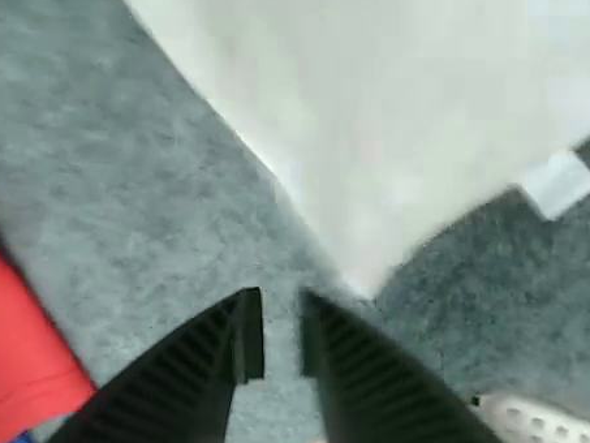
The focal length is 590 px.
The surface at (x=322, y=65): less than 7cm from camera? Yes or no? No.
Could you estimate how far the surface at (x=538, y=121) is from the camera (centimeters)? Just the number. 18.1
the depth at the surface at (x=265, y=125) (centimeters)? Just the number. 17.9
is the surface at (x=173, y=312) closer than 44cm to the camera
Yes or no? Yes.
Tell me the distance from the viewpoint to the surface at (x=387, y=77). Measure in centimeters. Just the number. 17.4
How far into the scene is the surface at (x=250, y=400), counting from the camera (centimeters)? Just the number. 22.4
